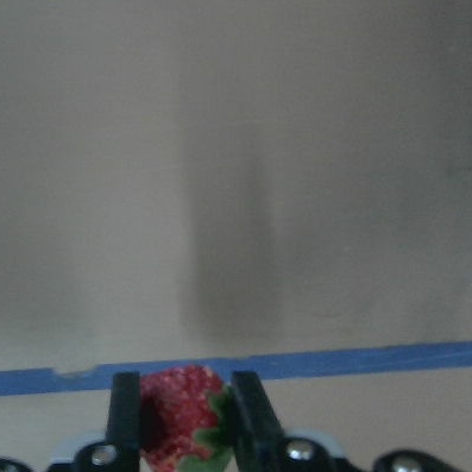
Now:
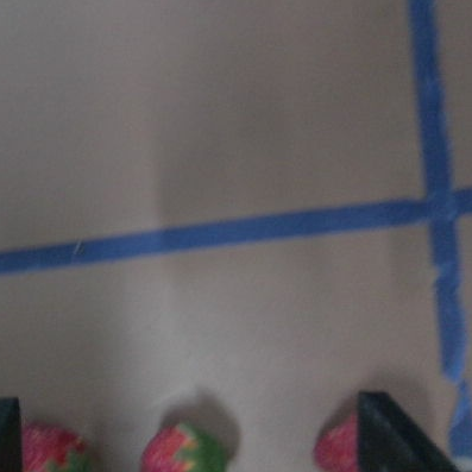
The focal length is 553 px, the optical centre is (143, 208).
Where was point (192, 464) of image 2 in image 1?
out of view
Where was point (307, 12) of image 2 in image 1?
out of view
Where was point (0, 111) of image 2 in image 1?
out of view
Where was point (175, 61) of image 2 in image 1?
out of view
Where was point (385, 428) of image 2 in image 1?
on the gripper
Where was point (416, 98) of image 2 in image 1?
out of view
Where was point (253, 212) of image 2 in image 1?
out of view
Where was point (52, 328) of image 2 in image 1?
out of view
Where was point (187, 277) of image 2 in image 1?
out of view
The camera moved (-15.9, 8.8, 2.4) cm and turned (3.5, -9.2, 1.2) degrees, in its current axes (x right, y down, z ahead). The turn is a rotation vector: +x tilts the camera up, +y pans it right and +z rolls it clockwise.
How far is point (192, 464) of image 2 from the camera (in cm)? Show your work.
Match in image 1: out of view, so can't triangulate
Estimated depth ≈ 19.7 cm
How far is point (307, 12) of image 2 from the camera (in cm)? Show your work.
Match in image 1: out of view, so can't triangulate
Estimated depth ≈ 20.6 cm
